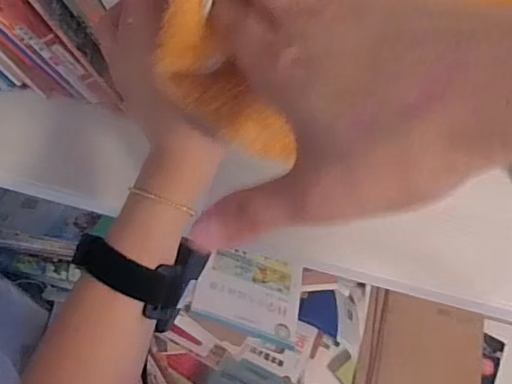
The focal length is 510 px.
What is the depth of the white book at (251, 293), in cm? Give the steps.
Edges: (189, 296), (297, 331)
True size ≈ 19.2 cm
Size in pixels = √((297 − 189)² + (331 − 296)²) = 114 px
Depth = focal length × true size / size in pixels = 510 × 19.2 / 114 = 85.9 cm
